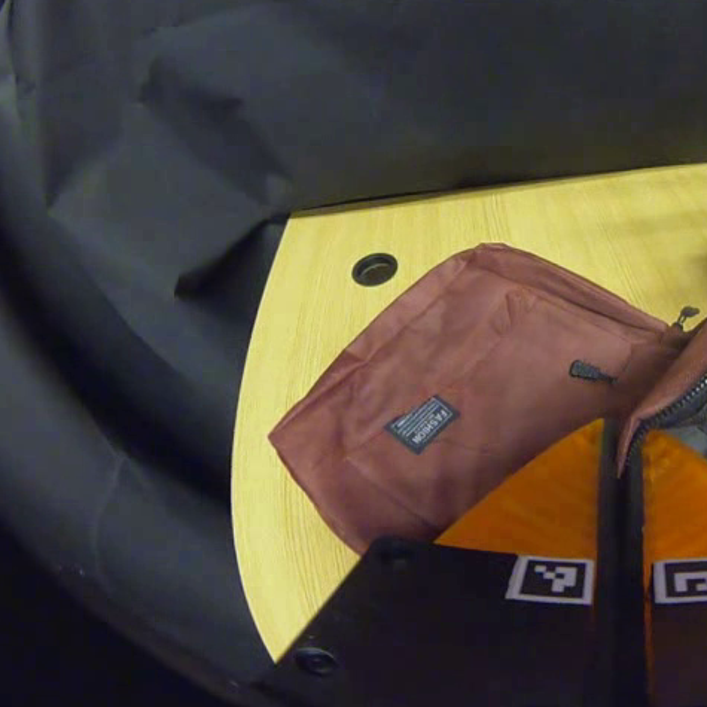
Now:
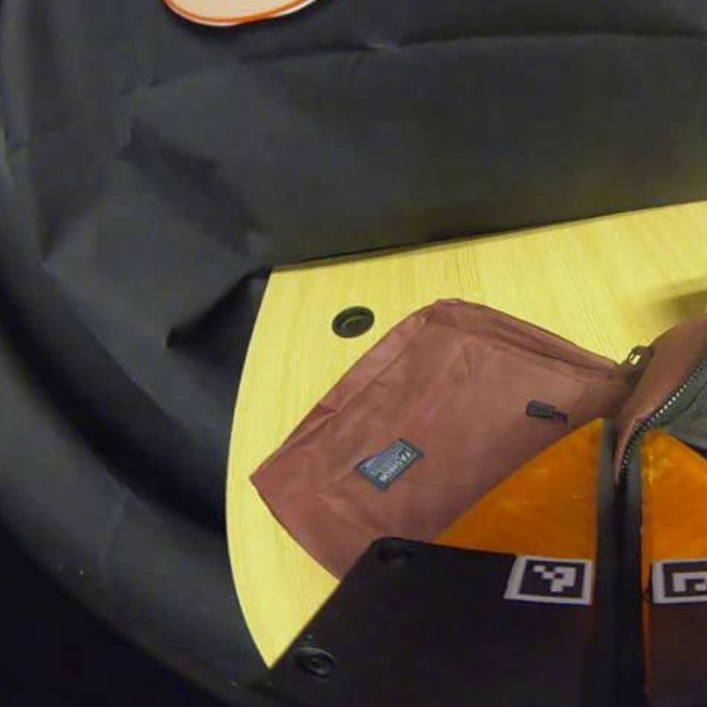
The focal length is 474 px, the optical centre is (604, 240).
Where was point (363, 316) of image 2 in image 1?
[386, 263]
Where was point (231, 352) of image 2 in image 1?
[243, 301]
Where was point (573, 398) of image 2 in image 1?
[620, 359]
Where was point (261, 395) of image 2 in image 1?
[274, 347]
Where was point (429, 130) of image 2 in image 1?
[469, 72]
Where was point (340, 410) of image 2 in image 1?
[368, 359]
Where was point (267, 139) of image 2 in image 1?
[295, 78]
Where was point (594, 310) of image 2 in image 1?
[629, 266]
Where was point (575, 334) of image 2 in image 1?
[617, 289]
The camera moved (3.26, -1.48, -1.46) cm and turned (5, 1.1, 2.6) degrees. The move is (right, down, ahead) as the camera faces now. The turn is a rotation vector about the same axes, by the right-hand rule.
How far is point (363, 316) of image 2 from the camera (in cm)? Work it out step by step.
In image 1: (386, 263)
Lens distortion: too large to triangulate
Depth by eye ≈ 50.2 cm
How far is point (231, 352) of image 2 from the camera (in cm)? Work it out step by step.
In image 1: (243, 301)
Lens distortion: too large to triangulate
Depth by eye ≈ 44.9 cm
